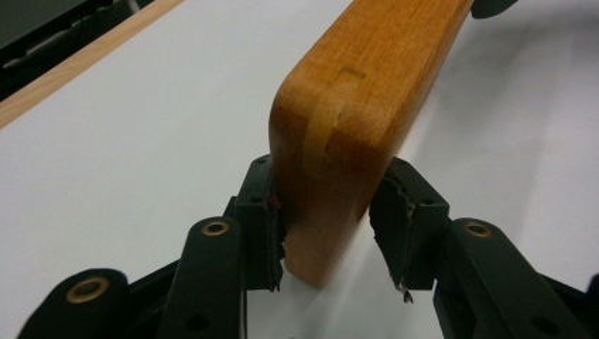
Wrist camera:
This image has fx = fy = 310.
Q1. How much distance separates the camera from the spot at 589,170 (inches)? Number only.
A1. 6.5

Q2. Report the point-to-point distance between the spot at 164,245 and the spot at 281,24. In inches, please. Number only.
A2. 9.0

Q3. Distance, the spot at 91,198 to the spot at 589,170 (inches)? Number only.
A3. 11.8

